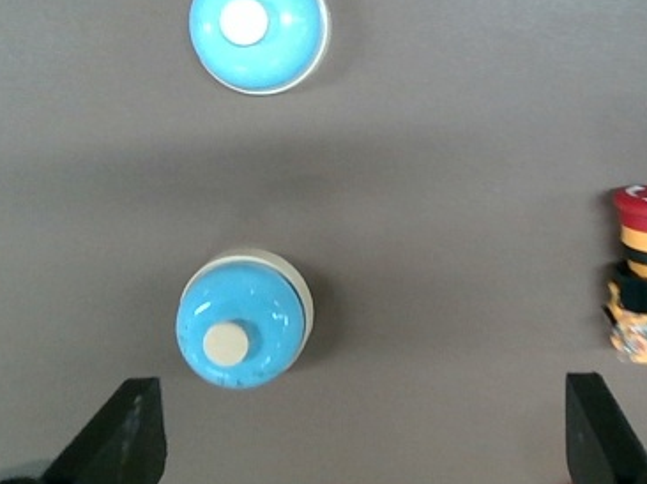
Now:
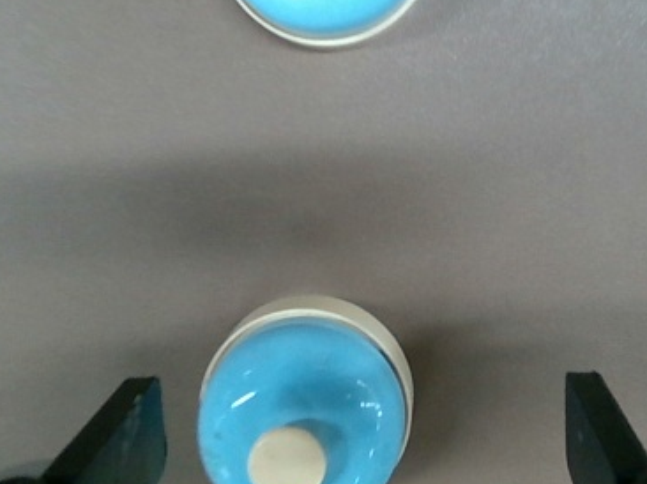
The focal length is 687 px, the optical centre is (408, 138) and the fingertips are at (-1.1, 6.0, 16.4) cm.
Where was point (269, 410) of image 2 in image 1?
[217, 313]
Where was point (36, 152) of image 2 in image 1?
[76, 152]
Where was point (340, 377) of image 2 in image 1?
[262, 297]
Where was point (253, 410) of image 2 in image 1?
[208, 313]
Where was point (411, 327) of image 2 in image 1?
[314, 273]
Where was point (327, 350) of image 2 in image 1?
[255, 281]
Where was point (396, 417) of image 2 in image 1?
[297, 325]
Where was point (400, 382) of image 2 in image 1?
[302, 305]
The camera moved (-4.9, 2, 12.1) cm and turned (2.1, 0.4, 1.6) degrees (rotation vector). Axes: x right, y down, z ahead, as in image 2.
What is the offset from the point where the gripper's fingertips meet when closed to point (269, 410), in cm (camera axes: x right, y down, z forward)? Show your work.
Same point in image 1: (217, 313)
Lens distortion: small
Corrected for the turn = (217, 313) rotated by (-2.1, -0.4, -1.6) degrees = (215, 346)
Shift in y = 346 − 410 = -64 px
Pixels from centre = 346 − 138 = 208 px
Depth = (focal length × move down − pixels from centre × move ahead) / shift = (687 × 2 − 208 × 12.1) / (-64) = (1374 − 2516.8) / (-64) = -1142.8 / (-64) = 17.9 cm
Right of the camera = (x − centre x) × depth / focal length = (269 − 408) × 17.9 / 687 = -3.6 cm
Down from the camera = (y − centre y) × depth / focal length = (410 − 138) × 17.9 / 687 = 7.1 cm
Offset = (right, down, depth) − fingertips = (-3.6, 7.1, 17.9) − (-1.1, 6.0, 16.4) = (-2.5, 1.1, 1.5) cm
Between the fingers? maybe
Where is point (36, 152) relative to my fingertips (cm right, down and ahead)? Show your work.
Same point in image 1: (76, 152)
Lens distortion: small, but the parallax is too slight for a reliable depth
Estimated depth ≈ 21.3 cm
Right of the camera ≈ -11.7 cm
Down from the camera ≈ 0.4 cm
Offset = (right, down, depth) − fingertips = (-11.7, 0.4, 21.3) − (-1.1, 6.0, 16.4) = (-10.6, -5.6, 4.9) cm
Between the fingers? no
